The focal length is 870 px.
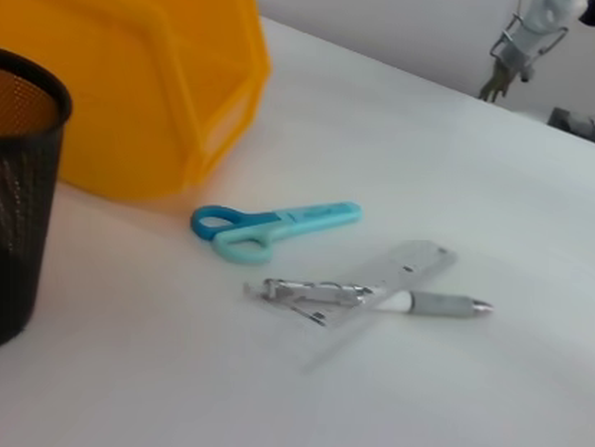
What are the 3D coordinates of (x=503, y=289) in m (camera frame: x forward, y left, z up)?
(0.535, -0.125, -0.040)

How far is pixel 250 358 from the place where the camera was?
0.412 meters

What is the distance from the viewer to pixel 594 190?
70.6 centimetres

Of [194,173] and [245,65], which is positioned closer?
[194,173]

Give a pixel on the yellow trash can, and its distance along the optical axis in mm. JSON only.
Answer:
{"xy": [117, 28], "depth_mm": 420}

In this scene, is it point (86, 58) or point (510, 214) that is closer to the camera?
point (86, 58)

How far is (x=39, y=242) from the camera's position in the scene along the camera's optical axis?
365 millimetres

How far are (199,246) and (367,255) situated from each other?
0.346 ft

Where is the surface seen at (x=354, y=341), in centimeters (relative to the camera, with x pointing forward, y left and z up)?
(44.8, -2.9, -6.0)

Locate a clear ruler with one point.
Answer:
(397, 272)

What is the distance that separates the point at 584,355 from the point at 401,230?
5.17 inches

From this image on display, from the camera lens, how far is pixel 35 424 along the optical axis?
342 mm

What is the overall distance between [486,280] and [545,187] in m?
0.176

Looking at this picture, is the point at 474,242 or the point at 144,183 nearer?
the point at 144,183

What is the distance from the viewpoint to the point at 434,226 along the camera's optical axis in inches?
22.67

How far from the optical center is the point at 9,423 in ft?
1.111

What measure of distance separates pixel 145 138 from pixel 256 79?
0.359 ft

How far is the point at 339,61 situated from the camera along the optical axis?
78.1 cm

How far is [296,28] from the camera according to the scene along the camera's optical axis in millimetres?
859
